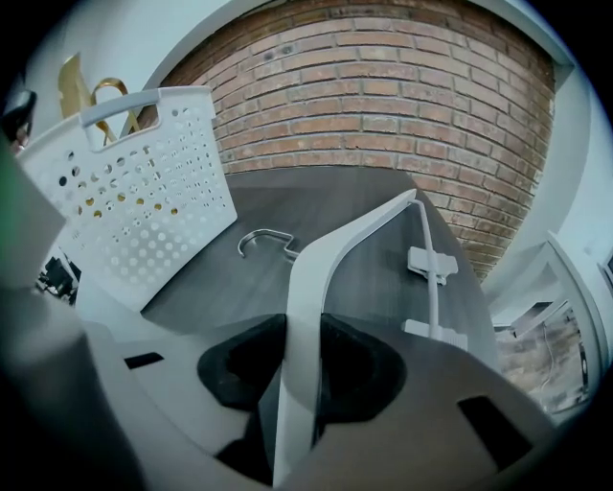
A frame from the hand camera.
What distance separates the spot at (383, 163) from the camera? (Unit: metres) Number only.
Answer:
0.427
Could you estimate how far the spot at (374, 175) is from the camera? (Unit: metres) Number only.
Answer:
0.382
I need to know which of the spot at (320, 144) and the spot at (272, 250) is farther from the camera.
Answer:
spot at (320, 144)
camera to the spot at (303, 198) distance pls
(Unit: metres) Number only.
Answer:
0.294
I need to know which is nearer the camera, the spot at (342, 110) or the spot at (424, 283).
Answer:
spot at (424, 283)
